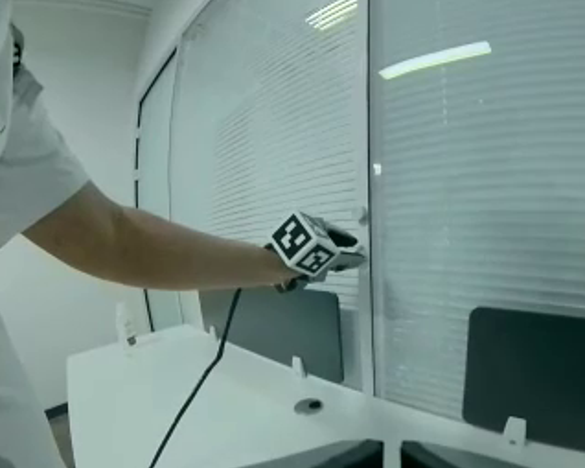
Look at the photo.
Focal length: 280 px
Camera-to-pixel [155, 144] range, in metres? 1.823 m, roughly.
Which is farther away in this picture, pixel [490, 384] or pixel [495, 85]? It would be pixel [495, 85].
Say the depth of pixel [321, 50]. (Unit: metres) Approximately 0.722 m.
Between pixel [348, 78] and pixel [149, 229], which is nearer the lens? Closer: pixel [149, 229]
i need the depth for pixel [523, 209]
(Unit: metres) Its depth is about 0.352 m.
